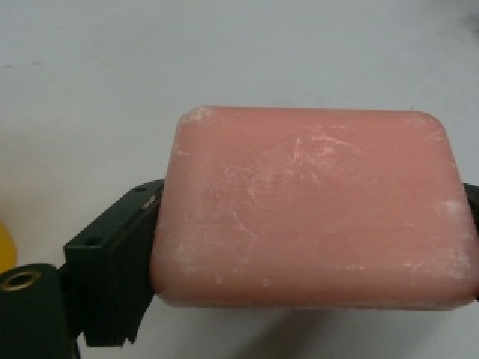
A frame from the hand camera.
In the real world, the longest dimension of the pink soap bar is about 73 millimetres.
The estimated depth of the pink soap bar from the camera is 74 millimetres.
The true width of the pink soap bar is 50 millimetres.
